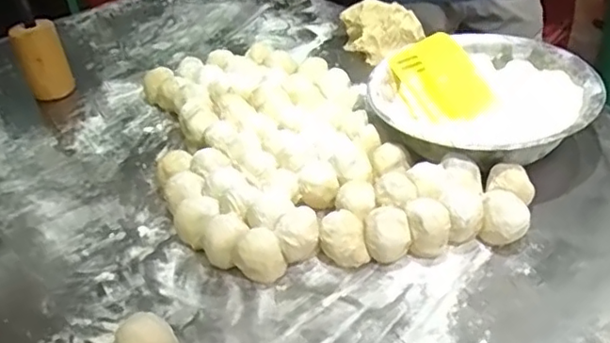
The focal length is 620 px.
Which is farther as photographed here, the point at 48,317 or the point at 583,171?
the point at 583,171

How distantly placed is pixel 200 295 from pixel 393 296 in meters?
0.199

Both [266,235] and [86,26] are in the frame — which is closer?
[266,235]

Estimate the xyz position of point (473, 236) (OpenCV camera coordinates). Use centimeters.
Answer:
(18.0, 6.9, 65.9)

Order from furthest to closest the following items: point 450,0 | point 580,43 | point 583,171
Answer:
point 580,43, point 450,0, point 583,171

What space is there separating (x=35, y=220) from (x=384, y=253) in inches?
17.35

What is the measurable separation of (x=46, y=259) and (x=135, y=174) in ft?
0.539

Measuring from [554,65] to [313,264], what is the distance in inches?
17.05

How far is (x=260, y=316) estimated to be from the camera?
2.014 ft

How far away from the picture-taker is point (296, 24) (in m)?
1.185

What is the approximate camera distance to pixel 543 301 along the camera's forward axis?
59.3 cm

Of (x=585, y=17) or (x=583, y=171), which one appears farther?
(x=585, y=17)

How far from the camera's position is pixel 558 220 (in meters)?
0.668

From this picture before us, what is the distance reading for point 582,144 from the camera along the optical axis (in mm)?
767

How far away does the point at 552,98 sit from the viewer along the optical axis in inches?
30.69

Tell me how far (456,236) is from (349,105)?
0.270 m

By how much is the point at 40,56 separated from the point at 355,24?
0.518 m

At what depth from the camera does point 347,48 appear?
1.041 m

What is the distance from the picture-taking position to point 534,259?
2.071ft

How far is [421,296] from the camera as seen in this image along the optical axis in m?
0.613

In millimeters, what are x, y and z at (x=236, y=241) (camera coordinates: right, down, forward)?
(-70, 72, 635)

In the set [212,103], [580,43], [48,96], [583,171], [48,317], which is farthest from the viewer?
[580,43]

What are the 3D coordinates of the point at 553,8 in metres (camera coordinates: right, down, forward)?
(0.906, -0.597, 2.254)
